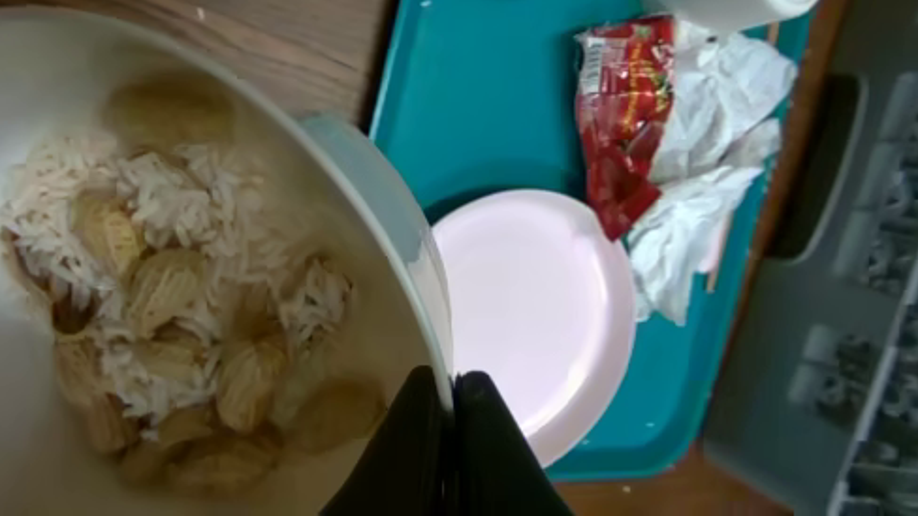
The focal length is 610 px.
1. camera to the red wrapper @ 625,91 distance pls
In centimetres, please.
37 centimetres
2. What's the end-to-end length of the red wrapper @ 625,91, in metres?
0.13 metres
